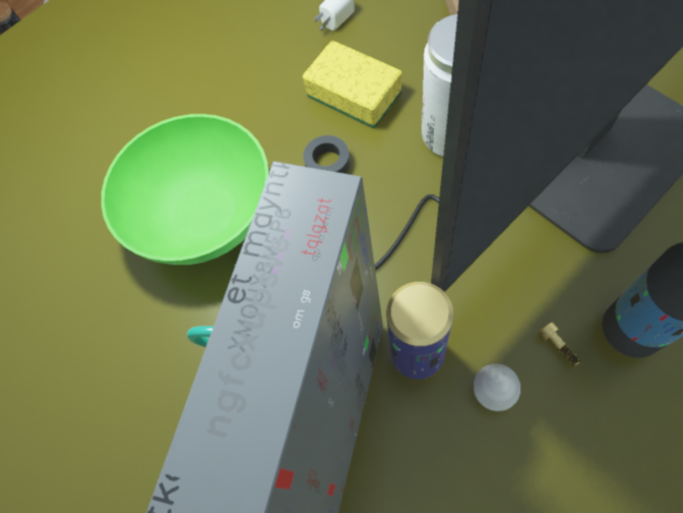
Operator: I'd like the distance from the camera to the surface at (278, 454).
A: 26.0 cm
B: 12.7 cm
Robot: A
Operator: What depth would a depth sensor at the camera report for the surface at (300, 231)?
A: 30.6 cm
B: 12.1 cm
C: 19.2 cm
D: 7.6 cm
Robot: A
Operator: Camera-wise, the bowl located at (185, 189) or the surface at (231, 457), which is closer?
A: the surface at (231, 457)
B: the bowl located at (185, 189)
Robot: A
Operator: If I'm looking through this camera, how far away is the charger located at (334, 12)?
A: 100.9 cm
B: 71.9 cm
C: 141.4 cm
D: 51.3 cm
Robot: B
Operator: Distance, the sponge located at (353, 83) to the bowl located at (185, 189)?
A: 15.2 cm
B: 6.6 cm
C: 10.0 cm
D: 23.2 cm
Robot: D
